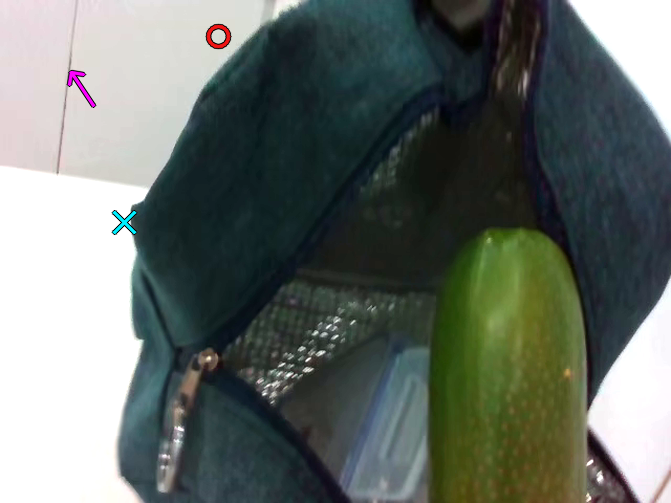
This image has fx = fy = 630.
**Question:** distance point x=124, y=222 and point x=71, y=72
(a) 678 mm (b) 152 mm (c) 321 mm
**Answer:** (a)

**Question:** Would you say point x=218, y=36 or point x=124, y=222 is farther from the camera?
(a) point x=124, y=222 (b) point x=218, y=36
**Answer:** (b)

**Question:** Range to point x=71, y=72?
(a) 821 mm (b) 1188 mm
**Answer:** (b)

